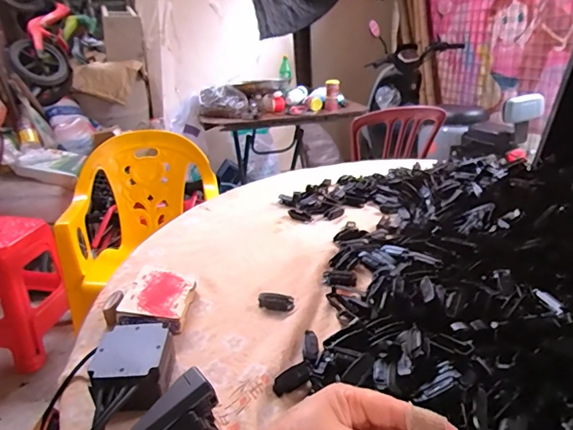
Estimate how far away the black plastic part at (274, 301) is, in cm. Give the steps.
Edges: (258, 300), (294, 304)
True size ≈ 5.1 cm
Apparent size = √((294 - 258)² + (304 - 300)²) = 36 px
Focal length ≈ 420 px
Distance = focal length · true size / apparent size = 420 · 5.1 / 36 = 59.5 cm
